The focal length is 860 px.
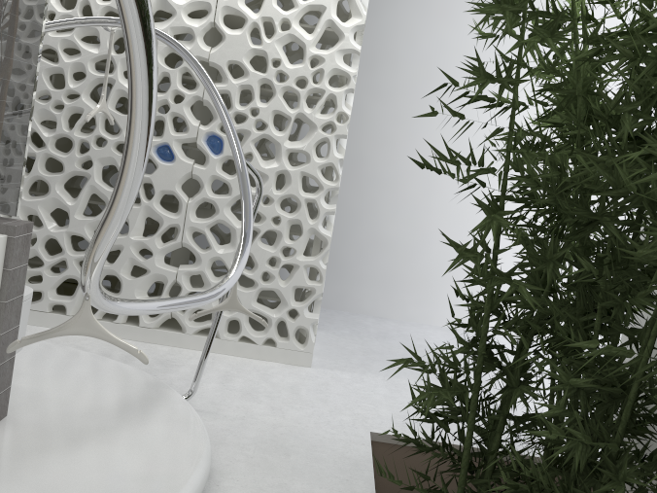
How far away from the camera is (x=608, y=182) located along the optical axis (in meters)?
2.72

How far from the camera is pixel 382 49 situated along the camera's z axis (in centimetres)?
795

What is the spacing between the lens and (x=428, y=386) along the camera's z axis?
3012 millimetres

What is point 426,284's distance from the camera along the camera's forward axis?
819cm

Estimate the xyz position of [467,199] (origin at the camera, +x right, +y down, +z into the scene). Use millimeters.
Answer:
(1318, -441, 8092)

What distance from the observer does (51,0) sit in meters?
5.75

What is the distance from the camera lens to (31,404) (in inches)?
157

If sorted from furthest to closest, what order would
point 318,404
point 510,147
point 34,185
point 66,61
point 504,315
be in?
1. point 34,185
2. point 66,61
3. point 318,404
4. point 504,315
5. point 510,147

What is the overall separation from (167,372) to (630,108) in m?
3.54

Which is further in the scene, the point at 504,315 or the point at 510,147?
the point at 504,315

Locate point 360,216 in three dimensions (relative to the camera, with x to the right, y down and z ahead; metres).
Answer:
(0.30, -0.29, 8.13)

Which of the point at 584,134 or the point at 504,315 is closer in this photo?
the point at 584,134

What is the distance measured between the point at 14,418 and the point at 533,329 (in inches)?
87.8

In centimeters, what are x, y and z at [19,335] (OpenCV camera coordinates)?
(-144, 41, 410)

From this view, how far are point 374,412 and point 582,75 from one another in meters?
2.62

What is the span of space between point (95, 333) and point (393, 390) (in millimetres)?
3324

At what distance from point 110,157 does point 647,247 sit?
432cm

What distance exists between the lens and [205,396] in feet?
16.4

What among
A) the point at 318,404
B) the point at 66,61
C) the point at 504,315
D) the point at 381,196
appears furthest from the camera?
the point at 381,196

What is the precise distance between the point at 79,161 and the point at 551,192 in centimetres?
376

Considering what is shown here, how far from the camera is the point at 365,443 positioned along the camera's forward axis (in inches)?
181

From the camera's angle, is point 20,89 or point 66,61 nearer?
point 20,89

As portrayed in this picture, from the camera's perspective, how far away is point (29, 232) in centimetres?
368
